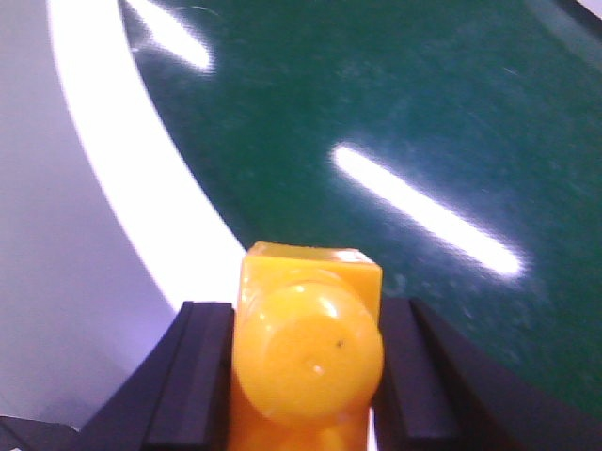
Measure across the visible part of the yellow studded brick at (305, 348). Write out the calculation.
Actual size ≈ 3.0 cm
Endpoints: (232, 345), (383, 353)
Size in the image = sqrt((383 - 232)^2 + (353 - 345)^2) = 151 px
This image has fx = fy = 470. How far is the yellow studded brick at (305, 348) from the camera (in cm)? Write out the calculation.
Distance from the camera = focal length * actual size / size in the image = 470 * 3.0 / 151 = 9.3 cm
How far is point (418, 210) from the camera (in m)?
0.391
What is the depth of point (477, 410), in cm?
7.2
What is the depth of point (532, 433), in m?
0.064
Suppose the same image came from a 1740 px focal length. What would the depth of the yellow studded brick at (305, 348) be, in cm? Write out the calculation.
Distance from the camera = focal length * actual size / size in the image = 1740 * 3.0 / 151 = 34.6 cm
